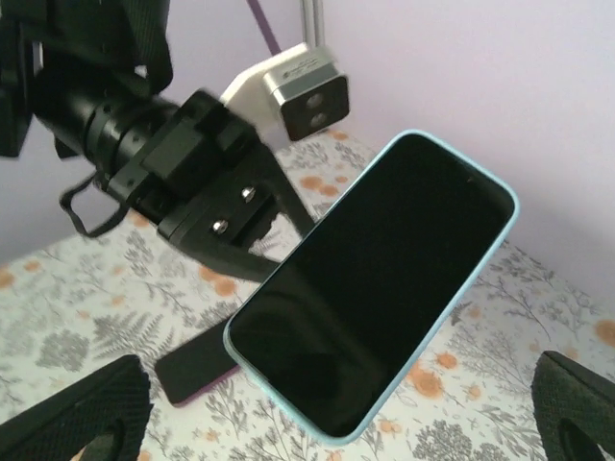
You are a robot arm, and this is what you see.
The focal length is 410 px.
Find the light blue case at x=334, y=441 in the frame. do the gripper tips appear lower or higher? Higher.
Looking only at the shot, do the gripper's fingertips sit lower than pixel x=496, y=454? No.
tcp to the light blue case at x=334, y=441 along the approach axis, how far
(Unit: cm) 4.2 cm.
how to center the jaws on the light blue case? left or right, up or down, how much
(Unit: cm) 0.3 cm left / 7.4 cm down.
